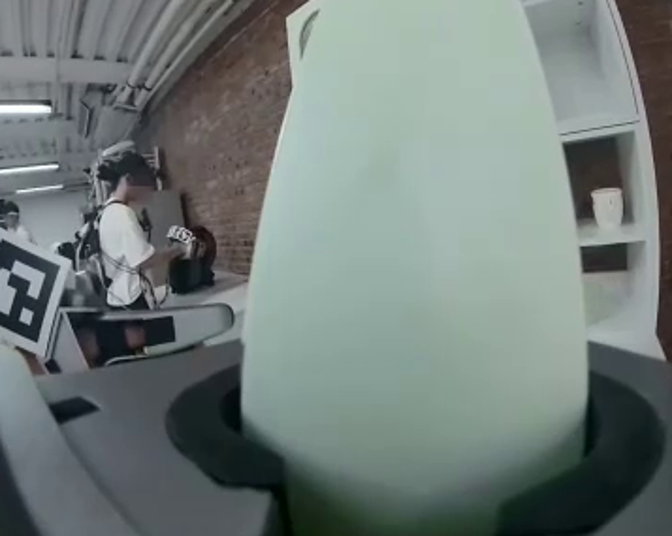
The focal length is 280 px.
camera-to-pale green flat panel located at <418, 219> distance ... 2 inches
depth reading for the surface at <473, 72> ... 2 inches
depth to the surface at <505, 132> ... 2 inches
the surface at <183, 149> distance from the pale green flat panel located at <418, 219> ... 120 inches
